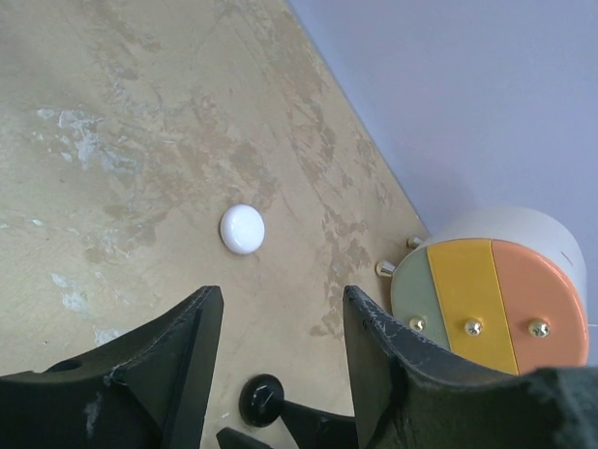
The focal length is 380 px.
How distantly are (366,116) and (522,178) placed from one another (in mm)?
271

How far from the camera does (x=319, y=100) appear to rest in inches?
20.85

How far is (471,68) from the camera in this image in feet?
1.664

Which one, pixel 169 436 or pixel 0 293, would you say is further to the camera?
pixel 0 293

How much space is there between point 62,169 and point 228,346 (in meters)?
0.209

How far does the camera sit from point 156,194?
0.327 metres

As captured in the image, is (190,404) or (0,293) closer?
(190,404)

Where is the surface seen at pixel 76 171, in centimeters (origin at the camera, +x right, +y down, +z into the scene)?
(-16.6, -3.9, 28.1)

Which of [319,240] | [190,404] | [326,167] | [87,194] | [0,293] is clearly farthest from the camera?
[326,167]

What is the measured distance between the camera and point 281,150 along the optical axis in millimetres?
455

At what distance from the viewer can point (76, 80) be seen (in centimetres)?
29.0

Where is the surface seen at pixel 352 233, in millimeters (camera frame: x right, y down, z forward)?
(78, 13, 546)

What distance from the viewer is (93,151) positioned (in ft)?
0.958

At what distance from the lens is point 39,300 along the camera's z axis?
0.252 m

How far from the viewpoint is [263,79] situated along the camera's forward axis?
0.450 m

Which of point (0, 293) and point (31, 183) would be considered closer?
point (0, 293)

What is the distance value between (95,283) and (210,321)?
197mm

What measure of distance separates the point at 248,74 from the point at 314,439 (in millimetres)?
396

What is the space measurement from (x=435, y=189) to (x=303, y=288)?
0.369 meters

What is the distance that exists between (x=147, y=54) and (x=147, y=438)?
1.132ft

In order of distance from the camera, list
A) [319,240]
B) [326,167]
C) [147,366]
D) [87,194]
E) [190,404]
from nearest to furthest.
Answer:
[147,366] < [190,404] < [87,194] < [319,240] < [326,167]

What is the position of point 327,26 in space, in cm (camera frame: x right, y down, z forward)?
(4.1, -28.4, 54.1)

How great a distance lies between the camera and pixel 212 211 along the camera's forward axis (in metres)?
0.368
